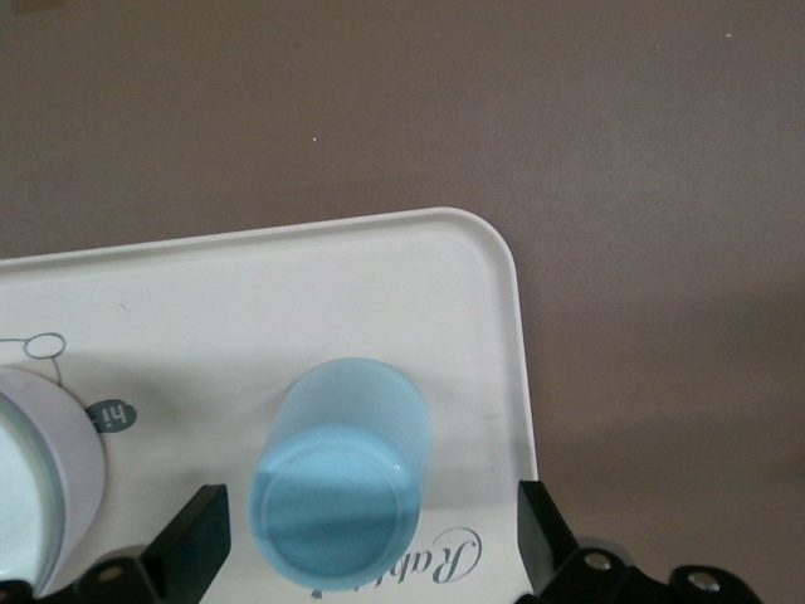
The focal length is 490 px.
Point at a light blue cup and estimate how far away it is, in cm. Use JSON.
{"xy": [340, 475], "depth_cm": 15.1}
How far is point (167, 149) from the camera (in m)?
0.229
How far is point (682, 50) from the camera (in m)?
0.237
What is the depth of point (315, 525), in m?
0.150
